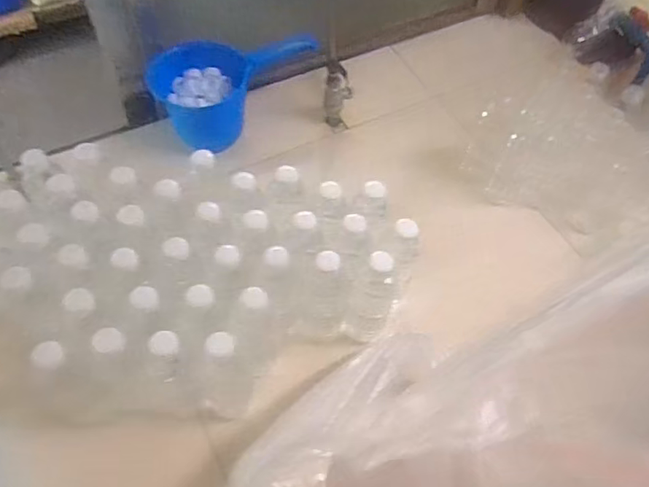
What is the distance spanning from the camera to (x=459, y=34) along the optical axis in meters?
1.12

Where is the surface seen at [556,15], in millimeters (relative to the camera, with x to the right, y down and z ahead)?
(477, -468, 1129)

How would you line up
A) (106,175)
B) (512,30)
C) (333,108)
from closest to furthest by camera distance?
(106,175)
(333,108)
(512,30)

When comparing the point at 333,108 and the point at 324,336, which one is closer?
the point at 324,336

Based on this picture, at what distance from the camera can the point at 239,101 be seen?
910mm

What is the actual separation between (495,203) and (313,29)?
18.74 inches

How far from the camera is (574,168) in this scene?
822mm

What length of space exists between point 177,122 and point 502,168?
53.1 centimetres

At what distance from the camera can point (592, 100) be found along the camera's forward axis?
0.79 meters

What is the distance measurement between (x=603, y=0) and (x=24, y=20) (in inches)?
86.03

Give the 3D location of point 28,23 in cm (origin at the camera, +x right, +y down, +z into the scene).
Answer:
(-122.9, -91.2, 228.0)

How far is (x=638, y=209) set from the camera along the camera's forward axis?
0.78m

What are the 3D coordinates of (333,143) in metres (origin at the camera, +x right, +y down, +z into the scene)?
(0.016, -0.179, 0.981)

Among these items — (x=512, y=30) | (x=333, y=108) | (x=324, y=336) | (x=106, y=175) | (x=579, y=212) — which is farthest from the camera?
(x=512, y=30)

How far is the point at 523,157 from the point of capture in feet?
2.82

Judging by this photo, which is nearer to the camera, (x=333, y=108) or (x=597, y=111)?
(x=597, y=111)

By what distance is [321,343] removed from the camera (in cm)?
75.6

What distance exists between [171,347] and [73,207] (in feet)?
0.70

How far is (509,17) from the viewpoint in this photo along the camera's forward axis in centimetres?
112.3

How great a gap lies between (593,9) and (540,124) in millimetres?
487

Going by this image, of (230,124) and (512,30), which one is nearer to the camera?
(230,124)

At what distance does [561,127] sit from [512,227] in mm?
181

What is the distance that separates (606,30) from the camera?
110.4 cm
